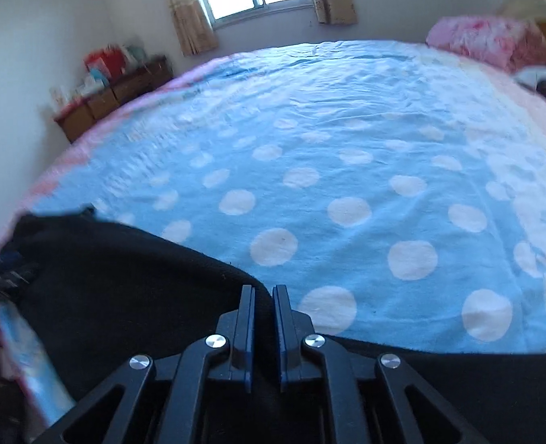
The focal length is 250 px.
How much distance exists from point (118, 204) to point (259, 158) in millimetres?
191

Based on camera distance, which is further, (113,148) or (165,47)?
(165,47)

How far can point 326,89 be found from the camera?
377 millimetres

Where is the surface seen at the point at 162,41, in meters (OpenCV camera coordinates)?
(-1.121, -1.913, 1.892)

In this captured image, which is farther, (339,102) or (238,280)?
(339,102)

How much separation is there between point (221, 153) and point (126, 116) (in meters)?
0.556

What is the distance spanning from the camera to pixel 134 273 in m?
0.161

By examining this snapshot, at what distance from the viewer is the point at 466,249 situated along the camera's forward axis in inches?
4.71

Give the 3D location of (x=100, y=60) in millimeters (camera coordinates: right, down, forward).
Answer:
(-1625, -1583, 1563)

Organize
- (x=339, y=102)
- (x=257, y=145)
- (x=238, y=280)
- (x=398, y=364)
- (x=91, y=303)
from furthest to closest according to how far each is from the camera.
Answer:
(x=339, y=102)
(x=257, y=145)
(x=91, y=303)
(x=238, y=280)
(x=398, y=364)

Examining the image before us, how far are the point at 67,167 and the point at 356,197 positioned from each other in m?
0.689

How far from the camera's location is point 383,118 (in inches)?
10.57

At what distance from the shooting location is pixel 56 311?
6.21 inches

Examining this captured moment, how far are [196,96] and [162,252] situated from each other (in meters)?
0.549

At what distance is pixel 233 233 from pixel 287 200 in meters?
0.050

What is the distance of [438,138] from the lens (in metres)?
0.220

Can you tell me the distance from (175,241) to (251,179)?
0.090 metres

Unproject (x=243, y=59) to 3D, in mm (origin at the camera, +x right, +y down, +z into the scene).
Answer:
(-119, -718, 918)

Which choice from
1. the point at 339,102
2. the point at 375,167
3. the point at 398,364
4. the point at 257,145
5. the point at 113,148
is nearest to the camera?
the point at 398,364

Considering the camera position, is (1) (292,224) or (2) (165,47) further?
(2) (165,47)

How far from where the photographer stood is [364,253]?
146 mm

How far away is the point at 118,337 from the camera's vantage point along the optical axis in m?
0.128

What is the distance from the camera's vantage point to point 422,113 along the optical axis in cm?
26.7
